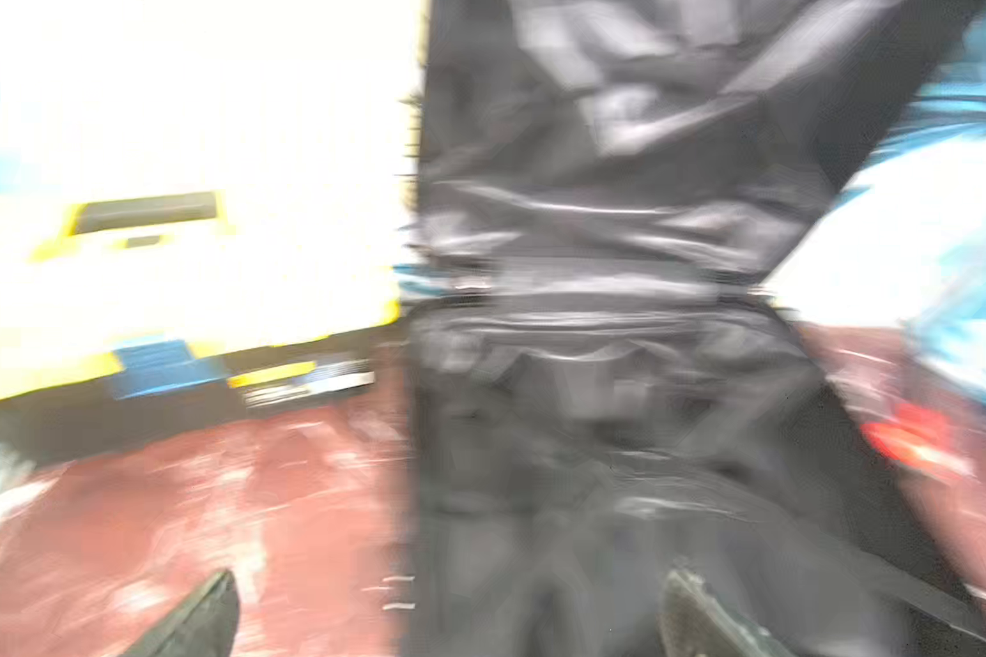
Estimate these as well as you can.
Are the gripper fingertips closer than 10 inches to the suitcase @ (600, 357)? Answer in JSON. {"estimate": false}
